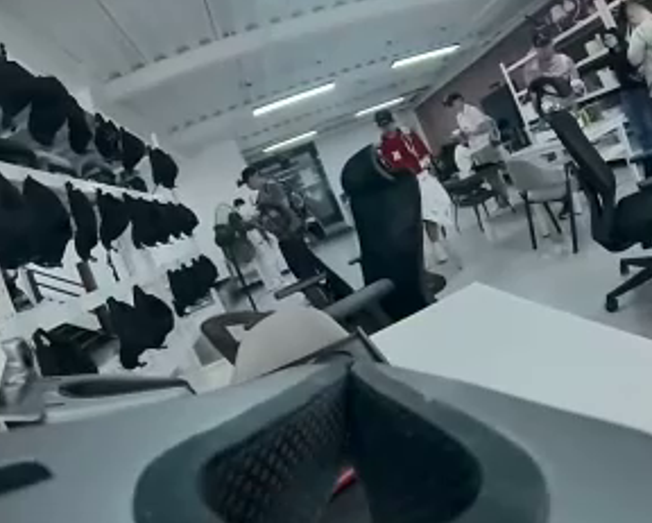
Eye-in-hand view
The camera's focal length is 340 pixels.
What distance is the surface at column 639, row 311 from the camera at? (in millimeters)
~1243 mm
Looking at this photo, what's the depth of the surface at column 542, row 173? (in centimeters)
~205.8 cm
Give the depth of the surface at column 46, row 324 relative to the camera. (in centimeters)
~73.7 cm
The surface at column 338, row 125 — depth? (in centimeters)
~454.5 cm
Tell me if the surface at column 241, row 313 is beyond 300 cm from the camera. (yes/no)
No
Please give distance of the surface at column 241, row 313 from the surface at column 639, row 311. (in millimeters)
~2030 mm
